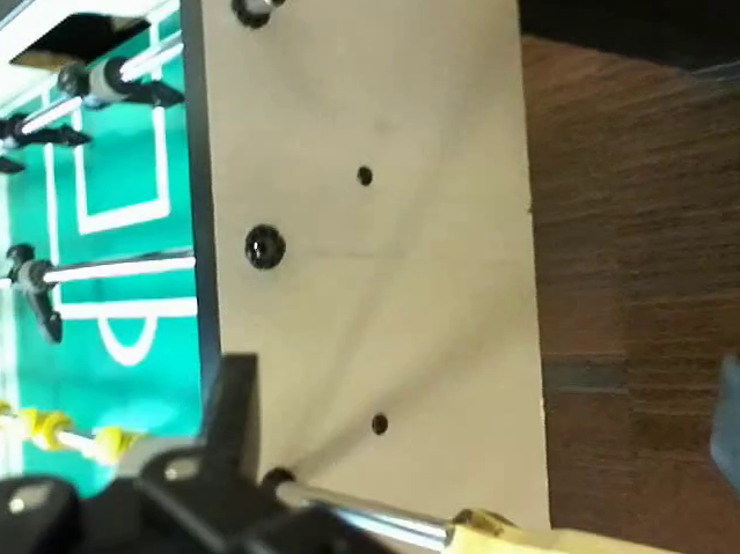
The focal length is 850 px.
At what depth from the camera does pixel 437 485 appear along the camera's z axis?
0.594m

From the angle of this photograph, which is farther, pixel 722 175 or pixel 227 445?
pixel 722 175

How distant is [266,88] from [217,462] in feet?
1.372

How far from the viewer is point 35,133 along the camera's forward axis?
0.745m

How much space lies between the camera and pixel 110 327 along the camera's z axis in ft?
2.233

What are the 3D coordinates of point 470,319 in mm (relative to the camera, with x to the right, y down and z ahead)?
(72, 31, 618)

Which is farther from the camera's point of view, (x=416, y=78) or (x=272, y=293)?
(x=416, y=78)

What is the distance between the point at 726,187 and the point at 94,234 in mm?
774

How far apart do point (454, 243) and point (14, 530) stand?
523 millimetres

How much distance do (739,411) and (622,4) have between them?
727 millimetres

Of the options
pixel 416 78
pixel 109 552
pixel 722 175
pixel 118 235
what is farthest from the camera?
pixel 722 175

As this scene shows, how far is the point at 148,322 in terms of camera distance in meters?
0.629

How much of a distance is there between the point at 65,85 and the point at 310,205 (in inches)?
9.65

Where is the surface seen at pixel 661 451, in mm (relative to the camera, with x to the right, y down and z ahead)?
(382, 230, 1135)

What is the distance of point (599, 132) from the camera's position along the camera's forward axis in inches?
47.65

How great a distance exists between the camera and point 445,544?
0.391 metres

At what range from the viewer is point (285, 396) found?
0.515m

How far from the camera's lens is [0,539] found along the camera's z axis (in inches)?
3.83

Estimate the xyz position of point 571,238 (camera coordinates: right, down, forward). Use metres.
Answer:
(0.289, -0.055, 1.244)

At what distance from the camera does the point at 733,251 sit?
107.4cm

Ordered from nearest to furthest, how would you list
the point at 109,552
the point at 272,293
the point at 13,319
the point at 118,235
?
the point at 109,552
the point at 272,293
the point at 118,235
the point at 13,319

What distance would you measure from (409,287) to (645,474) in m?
0.713

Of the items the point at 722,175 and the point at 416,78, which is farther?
the point at 722,175
